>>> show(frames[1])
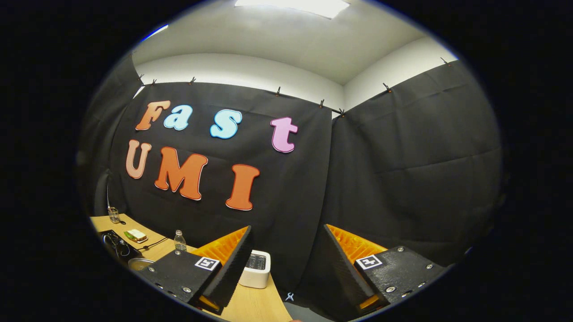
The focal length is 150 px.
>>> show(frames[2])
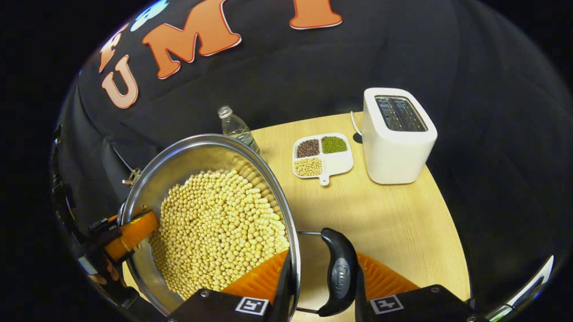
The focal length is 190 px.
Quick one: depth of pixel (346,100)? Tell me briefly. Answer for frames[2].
Looks like 64.8 cm.

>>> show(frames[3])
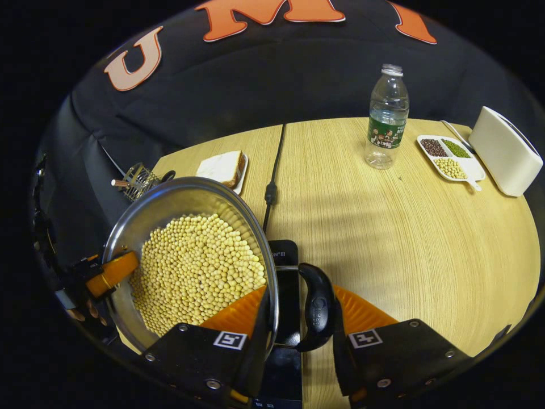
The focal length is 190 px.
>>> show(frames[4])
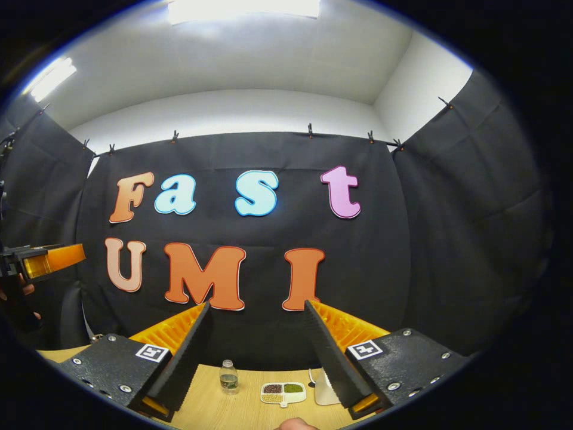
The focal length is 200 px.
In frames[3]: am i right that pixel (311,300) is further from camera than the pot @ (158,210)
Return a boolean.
False

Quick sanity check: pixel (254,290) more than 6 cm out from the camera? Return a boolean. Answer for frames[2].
True

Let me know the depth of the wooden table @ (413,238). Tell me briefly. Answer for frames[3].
Estimated at 23.4 cm.

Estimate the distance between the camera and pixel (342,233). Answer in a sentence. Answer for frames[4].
The depth is 68.2 cm.

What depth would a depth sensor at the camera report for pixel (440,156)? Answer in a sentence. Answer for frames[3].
Its depth is about 28.5 cm.

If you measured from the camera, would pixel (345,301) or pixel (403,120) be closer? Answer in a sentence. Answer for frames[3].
The closer one is pixel (345,301).

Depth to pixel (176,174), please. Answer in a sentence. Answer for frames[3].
It's 50.1 cm away.

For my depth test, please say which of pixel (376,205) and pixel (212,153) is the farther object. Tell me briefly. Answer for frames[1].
Pixel (212,153).

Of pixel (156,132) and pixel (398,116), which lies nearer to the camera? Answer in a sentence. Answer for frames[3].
That would be pixel (398,116).

